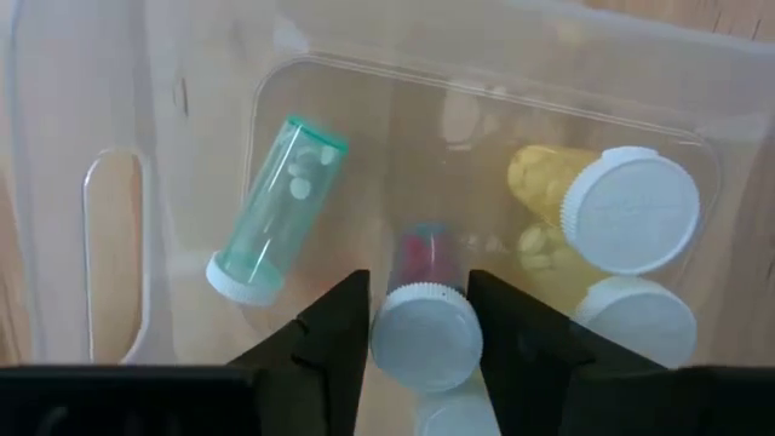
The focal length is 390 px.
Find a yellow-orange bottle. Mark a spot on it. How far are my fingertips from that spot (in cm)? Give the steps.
Where the fingertips would meet: pixel (426, 289), depth ≈ 11.0 cm
Yellow-orange bottle: pixel (606, 206), depth ≈ 8.1 cm
Ahead = object depth − fingertip depth = 8.1 − 11.0 = -2.9 cm
Right of the fingertips ≈ 3.5 cm
Down from the fingertips ≈ -2.2 cm
Straight-line distance = √(ahead² + right² + down²) = √((-2.9)² + 3.5² + (-2.2)²) = 5.0 cm
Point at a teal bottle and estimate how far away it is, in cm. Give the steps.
Position in the image: (273, 208)
Edge pixels: (232, 300), (319, 130)
Apparent size = √((319 − 232)² + (300 − 130)²) = 191 px
True size ≈ 6.3 cm
Distance from the camera = focal length × true size ÷ apparent size = 390 × 6.3 ÷ 191 = 12.9 cm
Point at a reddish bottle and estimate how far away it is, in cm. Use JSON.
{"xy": [424, 328], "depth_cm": 8.8}
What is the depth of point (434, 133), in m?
0.141
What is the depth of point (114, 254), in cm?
15.8
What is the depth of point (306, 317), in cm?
7.5
